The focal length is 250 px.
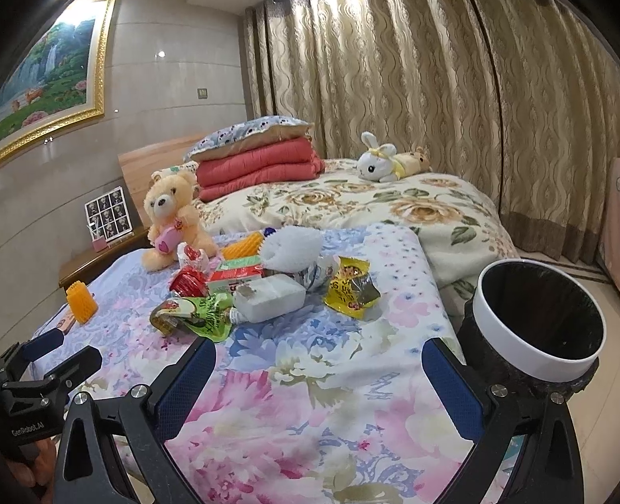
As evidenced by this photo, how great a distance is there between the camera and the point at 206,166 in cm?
102.1

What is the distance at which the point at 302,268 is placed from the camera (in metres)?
0.315

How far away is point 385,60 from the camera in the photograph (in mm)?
1200

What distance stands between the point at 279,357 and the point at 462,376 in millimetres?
200

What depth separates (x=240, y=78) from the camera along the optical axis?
67.10 inches

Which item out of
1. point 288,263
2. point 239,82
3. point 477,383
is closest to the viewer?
point 477,383

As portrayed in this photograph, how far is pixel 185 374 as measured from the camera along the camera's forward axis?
0.074m

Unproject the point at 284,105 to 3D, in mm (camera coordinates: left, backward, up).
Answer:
(207, -1673, 1146)

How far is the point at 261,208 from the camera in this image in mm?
791

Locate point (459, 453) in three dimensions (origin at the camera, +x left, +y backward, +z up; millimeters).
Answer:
(-109, -107, -146)

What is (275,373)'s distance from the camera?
21.2 cm

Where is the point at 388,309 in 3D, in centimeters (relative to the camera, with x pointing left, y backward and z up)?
(-9.4, -27.8, -6.8)

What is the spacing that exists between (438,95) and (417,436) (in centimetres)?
170.1

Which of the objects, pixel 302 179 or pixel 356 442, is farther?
pixel 302 179

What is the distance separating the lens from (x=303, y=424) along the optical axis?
161mm

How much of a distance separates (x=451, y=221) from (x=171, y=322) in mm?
565

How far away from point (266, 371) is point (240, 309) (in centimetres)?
8.5

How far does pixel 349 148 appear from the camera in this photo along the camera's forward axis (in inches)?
62.21

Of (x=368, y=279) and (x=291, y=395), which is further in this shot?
(x=368, y=279)

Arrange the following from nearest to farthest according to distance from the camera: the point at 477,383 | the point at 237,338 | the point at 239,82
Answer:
the point at 477,383
the point at 237,338
the point at 239,82

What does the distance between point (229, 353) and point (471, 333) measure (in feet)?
0.891

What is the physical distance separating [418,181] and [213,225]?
0.745 meters
